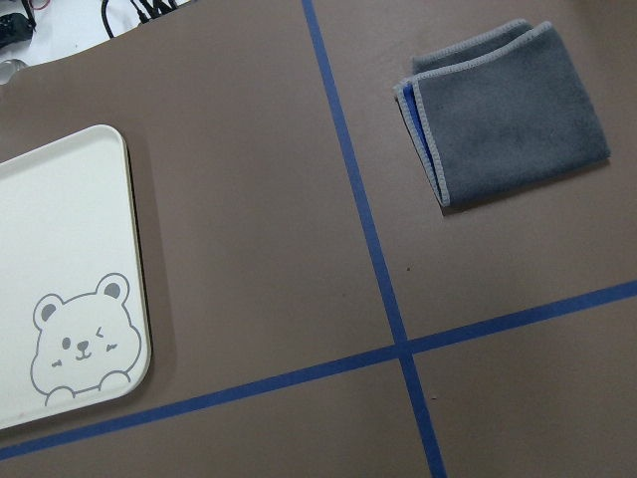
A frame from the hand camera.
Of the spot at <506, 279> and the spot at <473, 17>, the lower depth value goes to the spot at <506, 279>.
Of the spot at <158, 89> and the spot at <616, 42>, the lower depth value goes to the spot at <616, 42>.
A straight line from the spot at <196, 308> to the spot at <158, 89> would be 9.1 in long.
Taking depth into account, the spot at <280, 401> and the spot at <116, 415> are 5.7 in apart.
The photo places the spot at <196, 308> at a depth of 15.5 in.
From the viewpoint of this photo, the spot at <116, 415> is 15.2 in away.
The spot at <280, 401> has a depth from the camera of 14.0 in.
